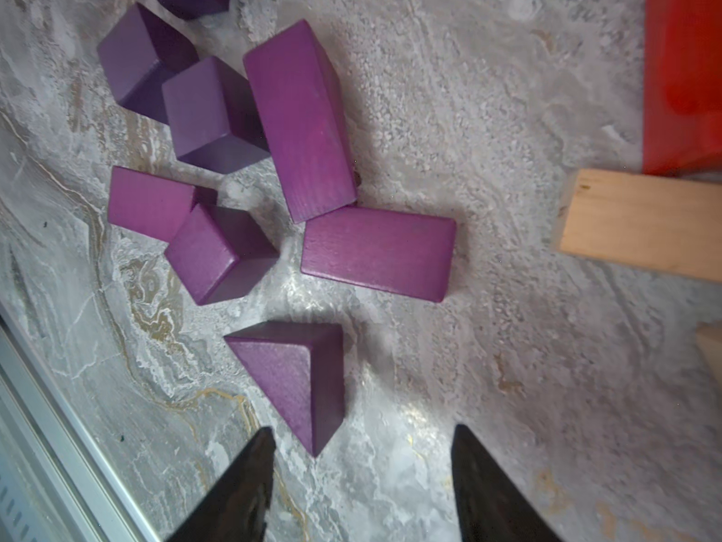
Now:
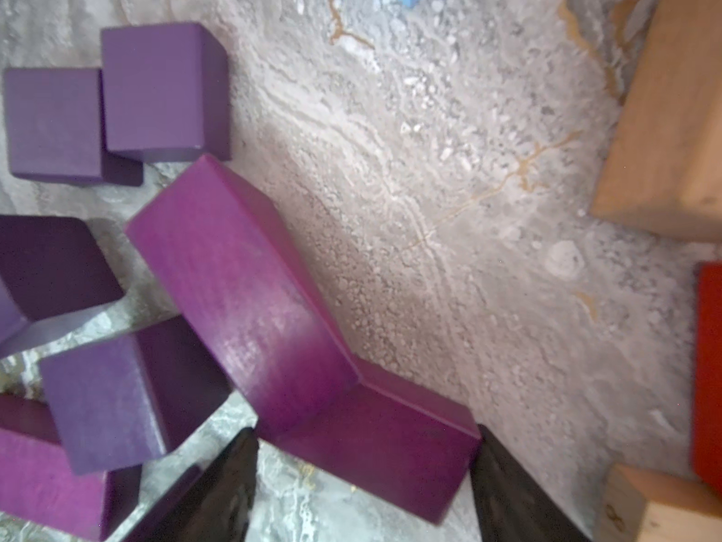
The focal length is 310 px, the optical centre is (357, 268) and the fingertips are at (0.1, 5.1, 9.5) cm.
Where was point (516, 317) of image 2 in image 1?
[484, 61]
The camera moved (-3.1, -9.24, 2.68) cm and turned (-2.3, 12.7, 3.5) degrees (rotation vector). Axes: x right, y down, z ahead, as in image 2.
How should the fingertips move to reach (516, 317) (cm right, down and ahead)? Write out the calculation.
In image 1: (484, 61)
Lens distortion: small
With the camera's turn undone = (484, 61) rotated by (2.3, -12.7, -3.5) degrees = (399, 50)
Shift in y = 50 - 317 = -267 px
Pixels from centre = 50 - 268 = -218 px
Depth = (focal length × move down - pixels from centre × move ahead) / shift = (310 × (-9.24) - (-218) × 2.68) / (-267) = (-2864.4 - (-584.24)) / (-267) = -2280.16 / (-267) = 8.5 cm
Right of the camera = (x - centre x) × depth / focal length = (516 - 357) × 8.5 / 310 = 4.4 cm
Down from the camera = (y - centre y) × depth / focal length = (317 - 268) × 8.5 / 310 = 1.3 cm
From the fingertips = (right, down, depth) - fingertips = (4.4, 1.3, 8.5) - (0.1, 5.1, 9.5) = (4.3, -3.8, -1.0) cm
Between the fingers? no
